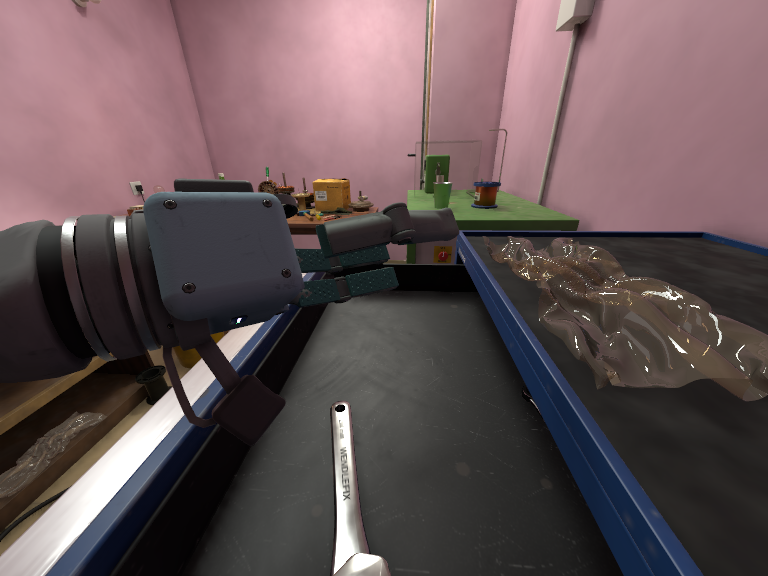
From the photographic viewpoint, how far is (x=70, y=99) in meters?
1.580

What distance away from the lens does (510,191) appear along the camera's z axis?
1.571 metres

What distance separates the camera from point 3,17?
1.314 meters

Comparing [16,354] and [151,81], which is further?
[151,81]

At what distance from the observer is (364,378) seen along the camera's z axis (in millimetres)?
358

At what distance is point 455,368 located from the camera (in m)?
0.372

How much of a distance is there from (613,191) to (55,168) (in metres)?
2.556

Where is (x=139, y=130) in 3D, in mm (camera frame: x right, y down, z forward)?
(-1732, -1115, 1989)

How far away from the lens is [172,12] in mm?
2245

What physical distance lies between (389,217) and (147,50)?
3058mm

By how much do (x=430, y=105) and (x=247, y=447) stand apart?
204.2 centimetres

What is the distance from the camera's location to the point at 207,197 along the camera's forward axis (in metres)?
0.116

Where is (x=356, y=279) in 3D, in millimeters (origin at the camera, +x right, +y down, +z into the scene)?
(-23, -7, 232)

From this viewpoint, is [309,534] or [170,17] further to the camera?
[170,17]

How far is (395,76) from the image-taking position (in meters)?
2.312

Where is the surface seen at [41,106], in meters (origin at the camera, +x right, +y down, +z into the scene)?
(-1.776, -0.941, 1.456)

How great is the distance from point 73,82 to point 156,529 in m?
2.525

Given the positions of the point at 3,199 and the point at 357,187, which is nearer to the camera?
the point at 3,199

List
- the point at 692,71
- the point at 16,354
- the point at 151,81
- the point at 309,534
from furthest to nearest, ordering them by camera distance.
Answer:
the point at 151,81 → the point at 692,71 → the point at 309,534 → the point at 16,354

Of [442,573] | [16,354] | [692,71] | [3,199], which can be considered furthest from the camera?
[3,199]

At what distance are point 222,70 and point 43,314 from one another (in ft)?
10.529

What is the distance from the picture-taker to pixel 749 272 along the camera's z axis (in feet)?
1.229

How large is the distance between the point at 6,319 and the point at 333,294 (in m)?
0.154
